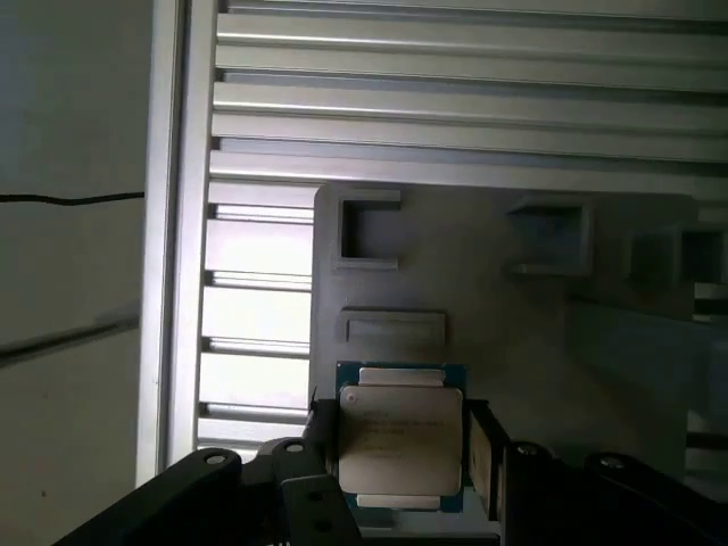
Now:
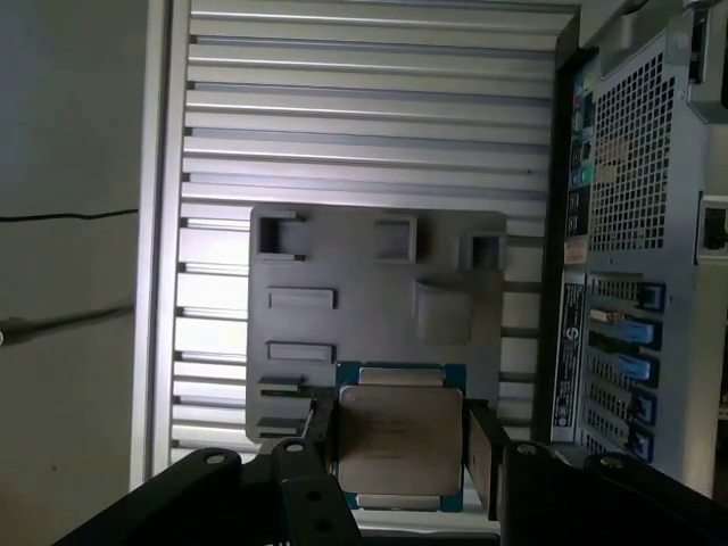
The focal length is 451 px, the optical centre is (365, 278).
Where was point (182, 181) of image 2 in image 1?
[210, 152]
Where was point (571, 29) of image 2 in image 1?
out of view
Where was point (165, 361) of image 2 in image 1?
[185, 417]
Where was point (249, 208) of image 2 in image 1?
[314, 190]
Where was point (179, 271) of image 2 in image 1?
[205, 283]
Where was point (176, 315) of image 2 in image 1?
[201, 345]
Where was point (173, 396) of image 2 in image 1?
hidden
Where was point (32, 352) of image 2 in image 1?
[20, 365]
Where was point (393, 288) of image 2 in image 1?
[531, 310]
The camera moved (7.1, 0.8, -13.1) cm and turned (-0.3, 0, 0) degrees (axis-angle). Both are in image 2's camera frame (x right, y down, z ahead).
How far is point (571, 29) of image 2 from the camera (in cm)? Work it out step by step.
In image 1: out of view, so can't triangulate
Estimated depth: about 33.7 cm
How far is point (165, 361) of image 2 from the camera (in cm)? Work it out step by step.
In image 1: (185, 417)
Lens distortion: small
Corrected for the turn = (185, 417) rotated by (0.3, 0, 0) degrees = (185, 414)
Shift in y = 414 - 361 = 53 px
Pixels from centre = 414 - 278 = 136 px
Depth = (focal length * move down - pixels from centre * move ahead) / shift = (451 * 0.8 - 136 * (-13.1)) / 53 = (360.8 - (-1781.6)) / 53 = 2142.4 / 53 = 40.4 cm
